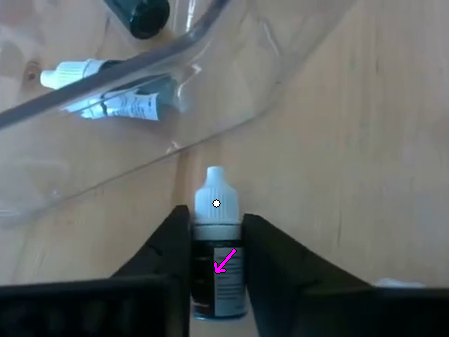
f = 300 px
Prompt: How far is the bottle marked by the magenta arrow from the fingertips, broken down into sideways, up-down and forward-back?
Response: Left by 0.004 metres; down by 0.001 metres; back by 0.025 metres.

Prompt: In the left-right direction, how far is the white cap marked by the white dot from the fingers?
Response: Left by 0.004 metres.

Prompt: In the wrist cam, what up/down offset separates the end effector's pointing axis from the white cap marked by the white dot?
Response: Up by 0.014 metres.

